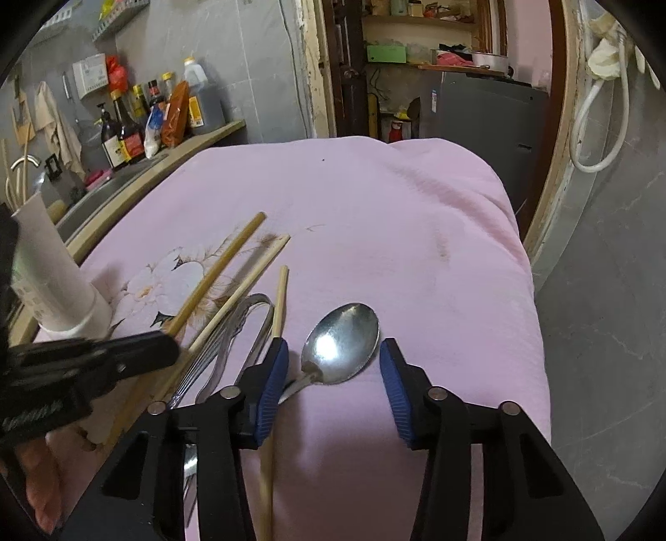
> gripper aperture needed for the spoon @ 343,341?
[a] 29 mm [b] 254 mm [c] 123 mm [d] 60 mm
[a] 29 mm
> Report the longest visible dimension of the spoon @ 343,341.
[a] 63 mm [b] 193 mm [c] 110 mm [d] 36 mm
[a] 63 mm
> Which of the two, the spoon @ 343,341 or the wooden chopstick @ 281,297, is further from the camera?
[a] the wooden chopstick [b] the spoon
[a] the wooden chopstick
